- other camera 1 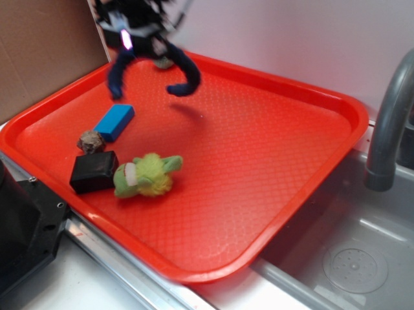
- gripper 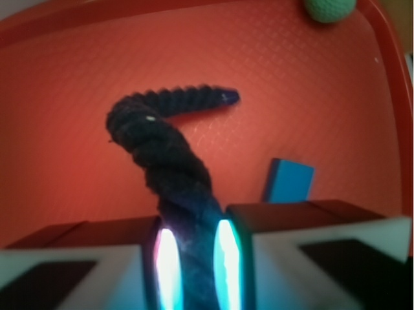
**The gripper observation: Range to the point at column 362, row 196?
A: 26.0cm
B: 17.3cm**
B

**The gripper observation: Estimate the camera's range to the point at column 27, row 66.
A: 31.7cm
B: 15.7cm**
B

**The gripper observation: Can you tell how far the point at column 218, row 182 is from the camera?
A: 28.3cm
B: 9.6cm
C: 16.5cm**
C

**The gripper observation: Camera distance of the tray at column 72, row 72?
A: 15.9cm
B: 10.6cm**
A

